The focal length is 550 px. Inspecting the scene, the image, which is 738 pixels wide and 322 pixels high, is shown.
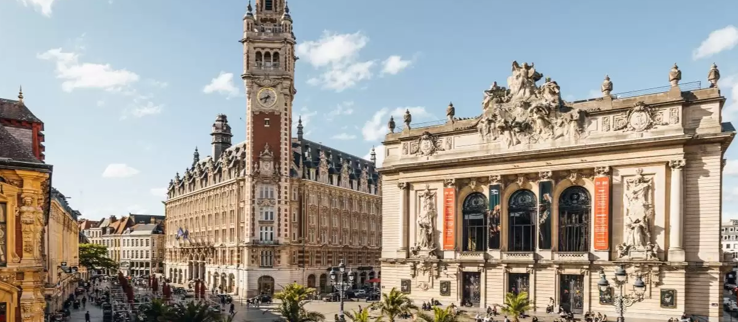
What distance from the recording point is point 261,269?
74628 mm

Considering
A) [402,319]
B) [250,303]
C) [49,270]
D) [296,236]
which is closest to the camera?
[49,270]

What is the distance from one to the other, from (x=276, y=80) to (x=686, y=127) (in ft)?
165

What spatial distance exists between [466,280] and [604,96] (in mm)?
20949

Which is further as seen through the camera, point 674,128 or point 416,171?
point 416,171

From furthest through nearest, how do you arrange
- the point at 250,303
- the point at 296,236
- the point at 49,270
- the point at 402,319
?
the point at 296,236 → the point at 250,303 → the point at 402,319 → the point at 49,270

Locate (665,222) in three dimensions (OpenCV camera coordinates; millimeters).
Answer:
(22989, 4736, 42480)

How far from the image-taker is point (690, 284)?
4157 centimetres

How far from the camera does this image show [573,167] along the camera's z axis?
46701 mm

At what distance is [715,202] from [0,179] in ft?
146

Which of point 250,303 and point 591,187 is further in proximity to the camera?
point 250,303

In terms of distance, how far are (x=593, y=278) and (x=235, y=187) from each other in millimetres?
51133

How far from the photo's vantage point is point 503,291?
4972 centimetres

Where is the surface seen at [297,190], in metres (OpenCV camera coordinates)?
(-10.22, 4.17, 80.22)

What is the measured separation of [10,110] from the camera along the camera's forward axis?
24130mm

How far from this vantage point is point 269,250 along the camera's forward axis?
247ft

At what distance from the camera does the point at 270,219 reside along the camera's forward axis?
7563cm

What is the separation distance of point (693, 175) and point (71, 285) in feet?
239

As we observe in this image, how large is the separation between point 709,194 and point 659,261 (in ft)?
20.6

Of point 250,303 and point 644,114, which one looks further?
point 250,303

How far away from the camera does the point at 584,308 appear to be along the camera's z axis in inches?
1790

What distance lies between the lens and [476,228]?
174ft

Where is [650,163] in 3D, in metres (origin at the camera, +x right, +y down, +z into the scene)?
(22.27, 0.18, 43.19)
